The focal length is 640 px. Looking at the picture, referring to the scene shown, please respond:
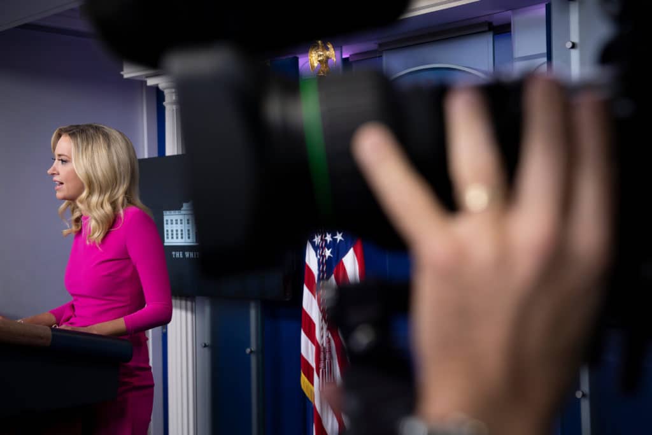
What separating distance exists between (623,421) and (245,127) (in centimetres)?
196

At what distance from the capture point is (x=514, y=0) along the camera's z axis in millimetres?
2312

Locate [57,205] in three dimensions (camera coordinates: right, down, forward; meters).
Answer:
(-1.50, -0.07, 3.60)

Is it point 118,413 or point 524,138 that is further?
point 118,413

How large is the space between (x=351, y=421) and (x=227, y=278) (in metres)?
0.14

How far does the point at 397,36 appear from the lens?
2789 millimetres

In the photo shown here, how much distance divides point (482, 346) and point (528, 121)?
13cm

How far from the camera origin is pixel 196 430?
343cm

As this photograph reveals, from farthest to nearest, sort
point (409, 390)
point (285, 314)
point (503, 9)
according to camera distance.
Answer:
1. point (285, 314)
2. point (503, 9)
3. point (409, 390)

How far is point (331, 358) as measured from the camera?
9.10 feet

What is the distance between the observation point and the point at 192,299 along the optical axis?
3.40 m

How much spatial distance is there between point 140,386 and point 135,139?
247 cm

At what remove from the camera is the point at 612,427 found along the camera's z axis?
6.57 feet

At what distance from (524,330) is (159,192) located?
3191 millimetres

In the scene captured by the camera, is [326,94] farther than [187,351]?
No

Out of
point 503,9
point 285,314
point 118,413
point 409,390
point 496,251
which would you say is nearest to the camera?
point 496,251

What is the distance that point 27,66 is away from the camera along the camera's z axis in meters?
3.46

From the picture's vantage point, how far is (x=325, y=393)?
0.49 m

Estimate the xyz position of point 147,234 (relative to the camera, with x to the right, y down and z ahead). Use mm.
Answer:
(-502, 47, 1813)

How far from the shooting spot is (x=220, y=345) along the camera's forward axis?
131 inches

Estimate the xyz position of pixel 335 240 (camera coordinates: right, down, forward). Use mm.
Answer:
(41, 101, 2844)

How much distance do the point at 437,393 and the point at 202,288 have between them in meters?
2.97

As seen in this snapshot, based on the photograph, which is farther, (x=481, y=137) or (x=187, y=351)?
(x=187, y=351)
